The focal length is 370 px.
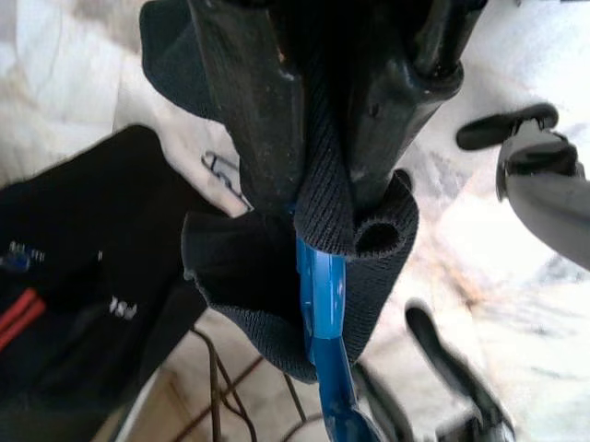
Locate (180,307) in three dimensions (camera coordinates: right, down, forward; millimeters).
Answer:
(-193, 139, 621)

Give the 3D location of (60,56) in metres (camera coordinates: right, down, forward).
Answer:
(-0.598, -0.432, 0.932)

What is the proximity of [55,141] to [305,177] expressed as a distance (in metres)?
1.23

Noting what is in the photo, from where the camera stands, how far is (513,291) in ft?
3.08

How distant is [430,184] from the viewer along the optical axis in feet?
2.75

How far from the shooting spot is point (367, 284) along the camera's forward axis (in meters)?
0.11

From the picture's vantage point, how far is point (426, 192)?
851 millimetres

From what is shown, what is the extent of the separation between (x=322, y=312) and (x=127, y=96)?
1.01m

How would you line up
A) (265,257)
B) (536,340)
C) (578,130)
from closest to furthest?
1. (265,257)
2. (578,130)
3. (536,340)

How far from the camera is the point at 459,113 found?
744 mm

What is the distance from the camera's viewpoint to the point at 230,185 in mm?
994

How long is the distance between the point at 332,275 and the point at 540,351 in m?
1.21

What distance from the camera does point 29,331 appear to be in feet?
1.47

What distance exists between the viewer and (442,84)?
63 millimetres

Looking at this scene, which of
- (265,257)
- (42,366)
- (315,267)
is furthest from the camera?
(42,366)

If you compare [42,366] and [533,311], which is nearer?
[42,366]

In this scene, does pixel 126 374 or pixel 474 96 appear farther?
pixel 474 96

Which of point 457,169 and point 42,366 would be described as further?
point 457,169

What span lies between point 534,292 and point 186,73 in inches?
41.43

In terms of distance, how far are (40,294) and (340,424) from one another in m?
0.53

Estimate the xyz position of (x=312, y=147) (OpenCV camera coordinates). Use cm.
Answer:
(0.3, -1.3, 6.2)

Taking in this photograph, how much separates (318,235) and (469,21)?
0.147 feet

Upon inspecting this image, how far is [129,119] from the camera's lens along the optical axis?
3.176 ft
